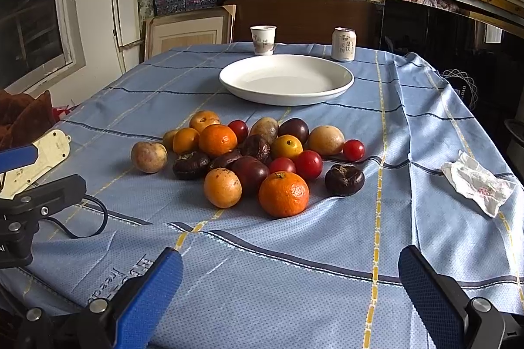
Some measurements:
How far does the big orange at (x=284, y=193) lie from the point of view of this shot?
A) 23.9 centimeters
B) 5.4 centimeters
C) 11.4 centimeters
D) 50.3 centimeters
A)
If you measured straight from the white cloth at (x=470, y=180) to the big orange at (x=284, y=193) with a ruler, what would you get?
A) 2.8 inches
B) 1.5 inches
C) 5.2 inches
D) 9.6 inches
D)
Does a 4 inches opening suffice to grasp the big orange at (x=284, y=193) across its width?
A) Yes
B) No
A)
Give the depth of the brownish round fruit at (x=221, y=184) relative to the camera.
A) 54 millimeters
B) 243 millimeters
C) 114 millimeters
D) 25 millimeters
B)
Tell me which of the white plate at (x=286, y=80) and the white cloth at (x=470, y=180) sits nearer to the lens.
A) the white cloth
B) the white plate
A)
